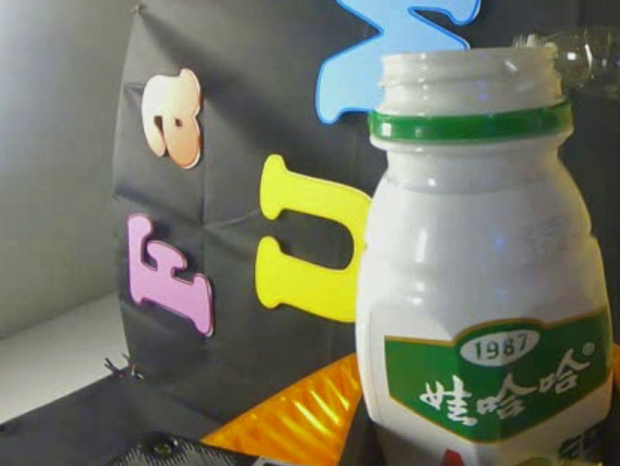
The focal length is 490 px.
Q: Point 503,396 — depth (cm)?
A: 8.6 centimetres
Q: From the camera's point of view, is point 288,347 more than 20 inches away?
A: Yes
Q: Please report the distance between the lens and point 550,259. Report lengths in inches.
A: 3.2 inches
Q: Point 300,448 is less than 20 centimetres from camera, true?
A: Yes
